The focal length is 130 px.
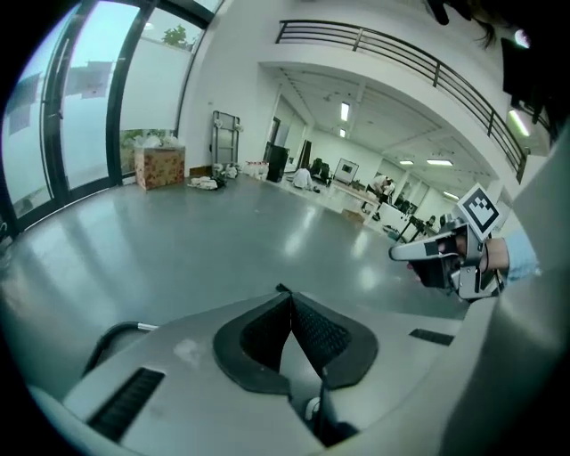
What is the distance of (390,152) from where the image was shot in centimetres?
490.6

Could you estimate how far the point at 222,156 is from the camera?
7.087 ft

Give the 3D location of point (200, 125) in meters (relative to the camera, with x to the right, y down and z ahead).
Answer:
(-1.357, -1.604, 1.582)

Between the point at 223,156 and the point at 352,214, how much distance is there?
2.777 meters

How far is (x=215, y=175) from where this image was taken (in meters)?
2.095

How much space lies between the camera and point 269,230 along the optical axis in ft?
4.190

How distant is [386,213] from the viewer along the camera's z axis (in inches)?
168.25

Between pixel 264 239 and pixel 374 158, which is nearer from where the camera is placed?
pixel 264 239

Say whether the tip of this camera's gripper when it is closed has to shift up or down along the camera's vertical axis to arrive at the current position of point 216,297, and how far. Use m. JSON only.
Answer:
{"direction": "down", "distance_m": 0.313}

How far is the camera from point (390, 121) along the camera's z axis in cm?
259.8

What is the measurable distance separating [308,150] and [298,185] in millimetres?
3559

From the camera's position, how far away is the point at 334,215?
2.197 meters

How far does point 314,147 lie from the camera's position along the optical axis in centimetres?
653.7

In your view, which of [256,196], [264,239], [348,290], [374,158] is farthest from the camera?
[374,158]

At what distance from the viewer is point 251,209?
151.6cm

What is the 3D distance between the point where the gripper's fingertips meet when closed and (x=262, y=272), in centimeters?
78.8

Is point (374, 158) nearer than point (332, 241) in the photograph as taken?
No

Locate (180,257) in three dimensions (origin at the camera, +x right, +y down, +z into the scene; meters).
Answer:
(-0.680, 0.193, 0.710)

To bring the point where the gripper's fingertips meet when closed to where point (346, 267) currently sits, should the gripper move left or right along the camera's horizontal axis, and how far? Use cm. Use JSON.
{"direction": "right", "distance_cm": 51.5}

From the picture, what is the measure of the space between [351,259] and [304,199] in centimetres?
150.1

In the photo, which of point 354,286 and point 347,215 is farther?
point 347,215

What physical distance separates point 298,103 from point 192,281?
583.5cm

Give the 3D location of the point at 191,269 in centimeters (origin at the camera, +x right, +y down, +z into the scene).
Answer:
(-56.8, 25.0, 68.2)

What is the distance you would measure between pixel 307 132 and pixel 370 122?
137.16 inches

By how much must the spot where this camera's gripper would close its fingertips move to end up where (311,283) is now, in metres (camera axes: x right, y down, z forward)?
(0.154, 0.334, 0.768)

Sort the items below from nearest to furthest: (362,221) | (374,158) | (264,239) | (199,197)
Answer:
(264,239) < (199,197) < (362,221) < (374,158)

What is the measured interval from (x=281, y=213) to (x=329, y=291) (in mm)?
1083
